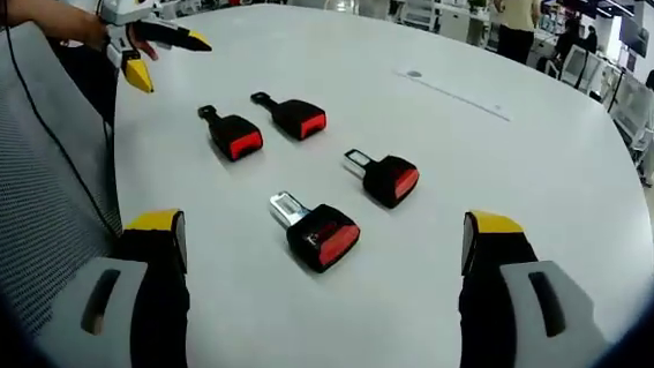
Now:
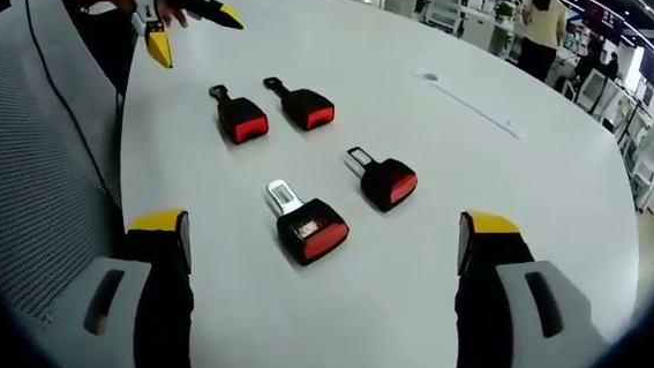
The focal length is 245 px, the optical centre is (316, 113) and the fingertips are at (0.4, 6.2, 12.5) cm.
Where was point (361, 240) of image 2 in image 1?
[372, 239]
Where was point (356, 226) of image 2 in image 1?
[365, 226]
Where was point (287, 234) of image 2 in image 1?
[300, 244]
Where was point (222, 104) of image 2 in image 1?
[213, 124]
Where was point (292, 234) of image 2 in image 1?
[306, 243]
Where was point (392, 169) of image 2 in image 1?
[392, 165]
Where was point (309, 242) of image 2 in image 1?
[322, 249]
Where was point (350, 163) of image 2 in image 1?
[348, 165]
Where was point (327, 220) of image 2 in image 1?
[337, 224]
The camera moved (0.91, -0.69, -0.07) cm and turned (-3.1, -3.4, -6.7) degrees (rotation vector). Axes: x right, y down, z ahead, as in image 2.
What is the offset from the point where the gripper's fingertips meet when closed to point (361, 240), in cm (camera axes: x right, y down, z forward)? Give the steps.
In image 1: (372, 239)
Lens distortion: too large to triangulate
Depth by eye ~ 20.8 cm
Right of the camera ~ 4.3 cm
Down from the camera ~ 12.1 cm
From the fingertips = (right, down, depth) - fingertips = (4.3, 12.1, 20.8) - (0.4, 6.2, 12.5) = (3.9, 5.9, 8.3) cm
Is that point where the fingertips would close? no
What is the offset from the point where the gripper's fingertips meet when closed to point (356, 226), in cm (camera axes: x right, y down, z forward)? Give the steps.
In image 1: (365, 226)
Lens distortion: small
Without the rotation = (365, 226) rotated by (3.1, 3.4, 6.7) degrees = (366, 217)
Shift in x = 366 - 356 = 10 px
Pixels from centre = 366 - 316 = 50 px
Depth = (focal length * move right - pixels from centre * move ahead) / shift = (245 * 0.91 - 50 * (-0.07)) / 10 = (222.95 - (-3.5)) / 10 = 226.45 / 10 = 22.6 cm
Right of the camera ~ 4.1 cm
Down from the camera ~ 11.4 cm
From the fingertips = (right, down, depth) - fingertips = (4.1, 11.4, 22.6) - (0.4, 6.2, 12.5) = (3.7, 5.2, 10.1) cm
Is that point where the fingertips would close? no
